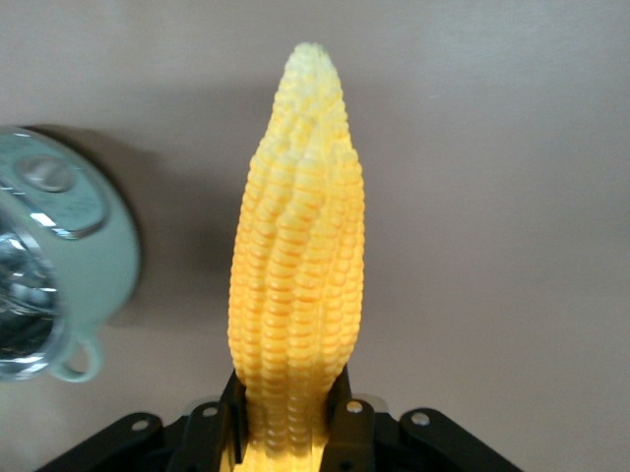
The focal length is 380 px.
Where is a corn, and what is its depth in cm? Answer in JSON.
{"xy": [296, 282], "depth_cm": 11.5}
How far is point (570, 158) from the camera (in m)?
0.340
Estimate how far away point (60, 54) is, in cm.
37.7
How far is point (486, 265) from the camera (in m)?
0.396
